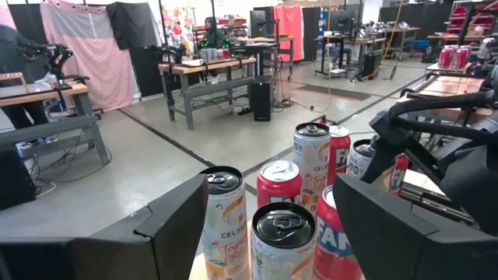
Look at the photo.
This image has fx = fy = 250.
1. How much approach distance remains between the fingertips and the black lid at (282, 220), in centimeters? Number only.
8.5
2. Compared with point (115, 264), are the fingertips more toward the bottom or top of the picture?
top
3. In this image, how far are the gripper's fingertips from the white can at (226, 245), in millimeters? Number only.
202
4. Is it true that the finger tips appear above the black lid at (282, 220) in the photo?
yes
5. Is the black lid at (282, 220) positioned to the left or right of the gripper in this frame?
right
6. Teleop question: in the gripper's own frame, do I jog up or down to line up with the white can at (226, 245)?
down
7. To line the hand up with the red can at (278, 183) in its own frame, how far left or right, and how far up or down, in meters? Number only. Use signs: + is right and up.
[0.026, -0.108]
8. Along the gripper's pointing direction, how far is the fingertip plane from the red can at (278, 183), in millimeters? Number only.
196
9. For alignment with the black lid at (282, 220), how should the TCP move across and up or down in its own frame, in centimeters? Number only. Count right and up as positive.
[1.7, -8.3]
